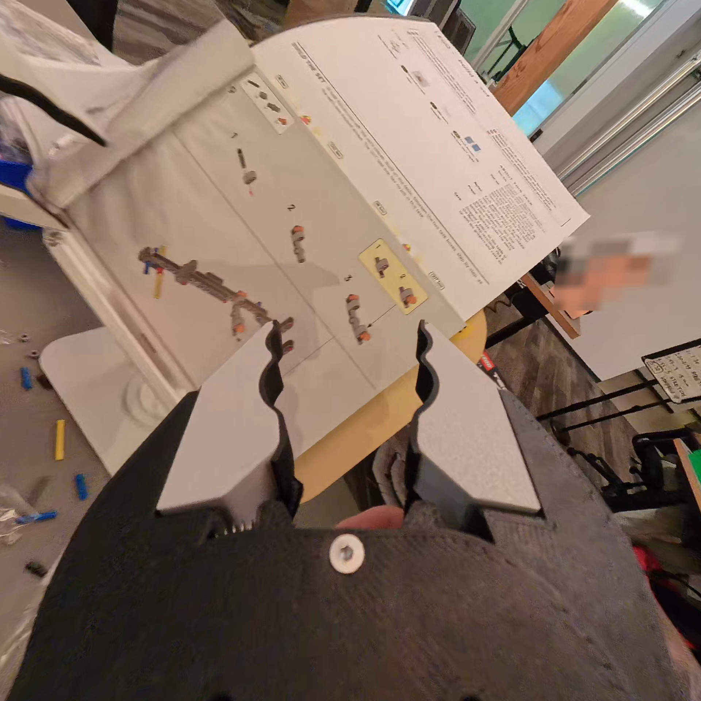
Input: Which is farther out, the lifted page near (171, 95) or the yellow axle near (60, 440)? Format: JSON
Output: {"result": "yellow axle"}
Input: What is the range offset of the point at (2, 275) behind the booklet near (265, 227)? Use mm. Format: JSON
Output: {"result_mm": 106}
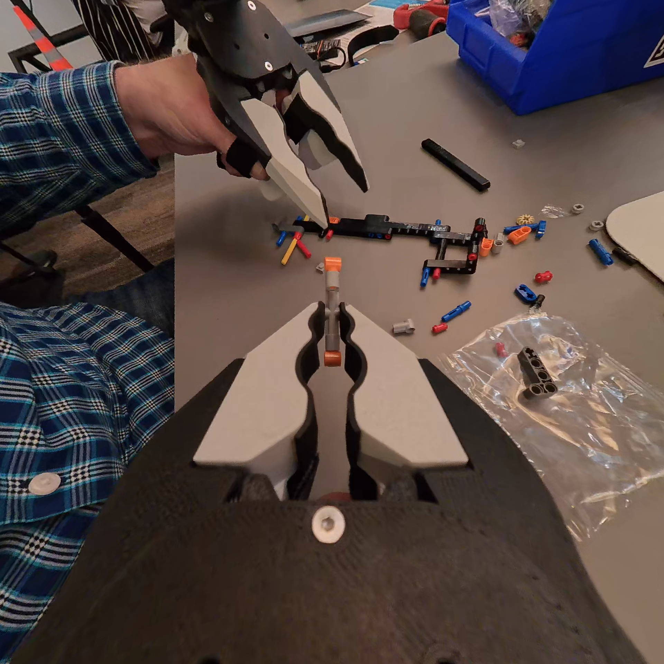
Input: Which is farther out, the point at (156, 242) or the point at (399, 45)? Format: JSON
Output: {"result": "point at (156, 242)"}
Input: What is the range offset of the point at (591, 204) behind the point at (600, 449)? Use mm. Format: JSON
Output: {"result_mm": 80}
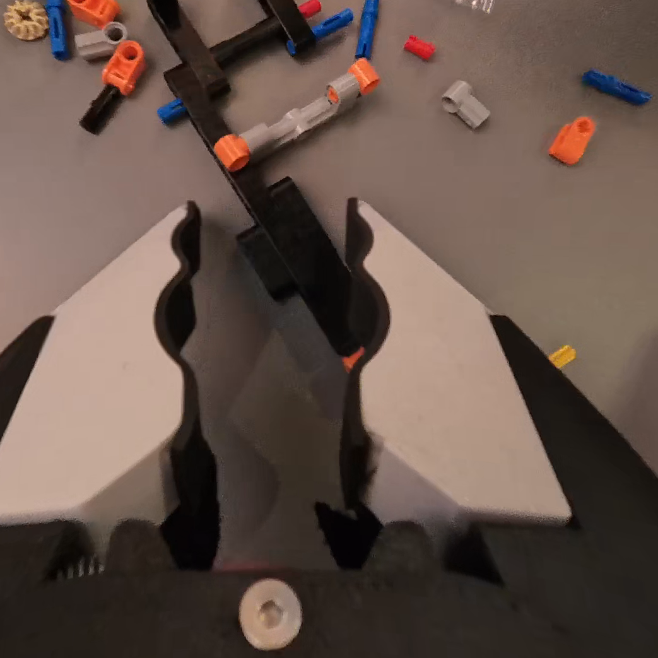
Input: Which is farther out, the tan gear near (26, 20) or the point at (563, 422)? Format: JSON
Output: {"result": "tan gear near (26, 20)"}
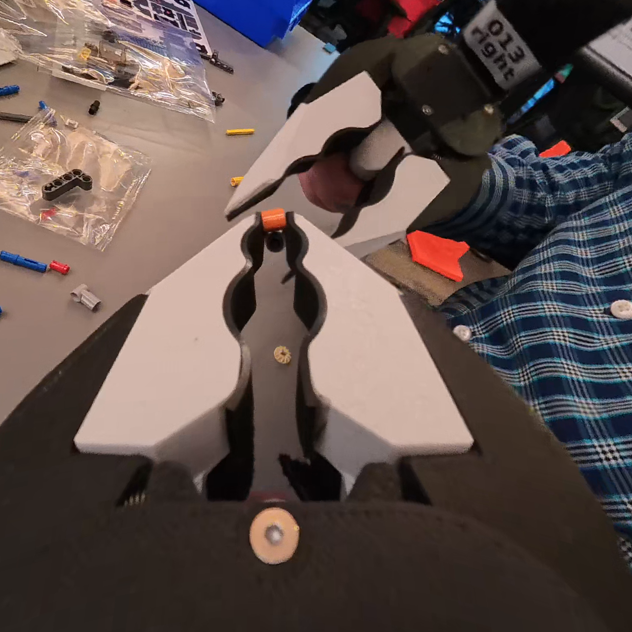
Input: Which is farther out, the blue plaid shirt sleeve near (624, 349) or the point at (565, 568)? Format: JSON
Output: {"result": "blue plaid shirt sleeve near (624, 349)"}
